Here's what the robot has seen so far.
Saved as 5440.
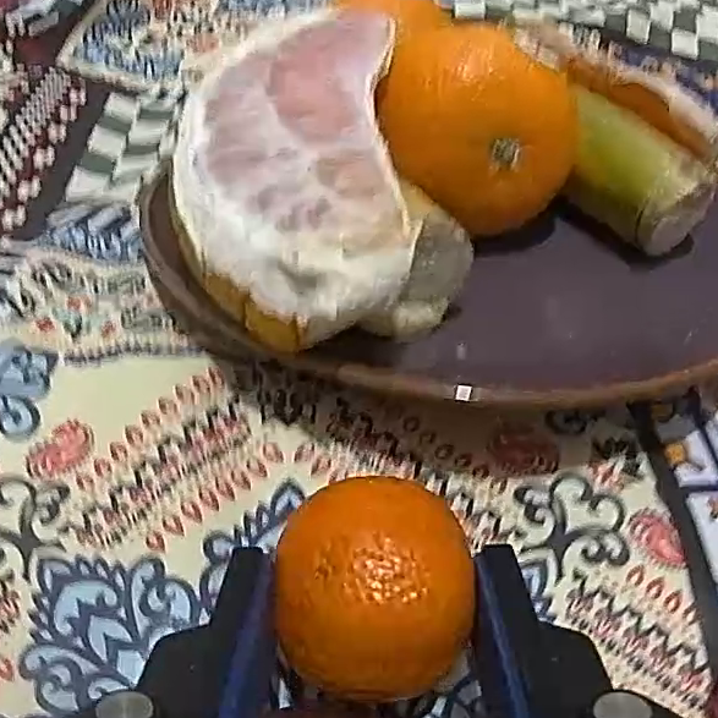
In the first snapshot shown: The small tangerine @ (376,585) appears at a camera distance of 106 millimeters.
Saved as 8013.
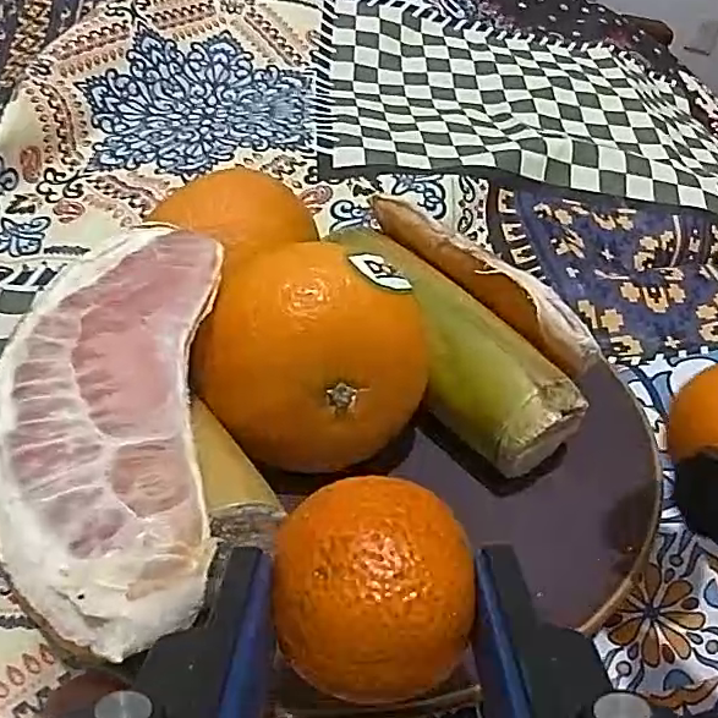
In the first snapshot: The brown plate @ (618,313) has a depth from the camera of 204 millimeters.
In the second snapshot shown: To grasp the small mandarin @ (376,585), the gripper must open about 31 millimeters.
